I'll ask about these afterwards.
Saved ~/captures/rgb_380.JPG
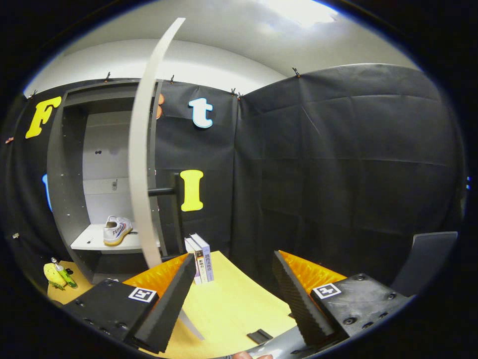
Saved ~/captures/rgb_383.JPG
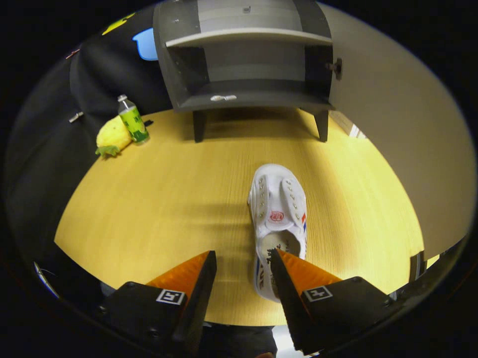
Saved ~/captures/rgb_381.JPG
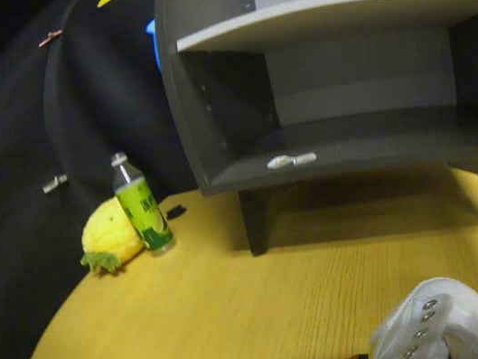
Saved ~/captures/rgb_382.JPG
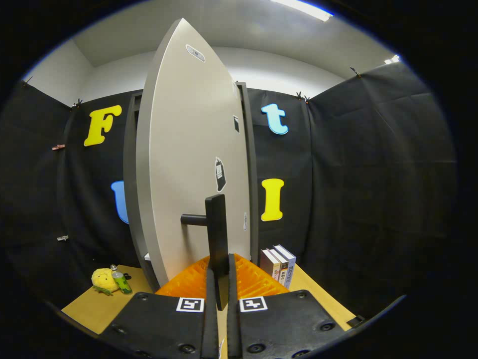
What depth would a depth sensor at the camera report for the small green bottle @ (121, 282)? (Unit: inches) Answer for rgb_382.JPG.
16
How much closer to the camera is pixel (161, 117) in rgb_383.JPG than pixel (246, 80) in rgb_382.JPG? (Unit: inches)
17
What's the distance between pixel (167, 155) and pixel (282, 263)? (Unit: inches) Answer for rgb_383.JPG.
16
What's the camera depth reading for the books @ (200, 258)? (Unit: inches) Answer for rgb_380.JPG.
23
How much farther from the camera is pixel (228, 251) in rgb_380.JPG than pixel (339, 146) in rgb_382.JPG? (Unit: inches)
11
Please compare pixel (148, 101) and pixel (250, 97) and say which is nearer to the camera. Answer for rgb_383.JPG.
pixel (250, 97)
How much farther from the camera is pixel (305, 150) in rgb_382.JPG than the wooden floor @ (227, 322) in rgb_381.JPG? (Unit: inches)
31
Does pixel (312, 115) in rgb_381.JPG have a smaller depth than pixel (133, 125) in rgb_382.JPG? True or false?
false
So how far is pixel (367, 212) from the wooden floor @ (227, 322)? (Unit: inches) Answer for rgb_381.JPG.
10
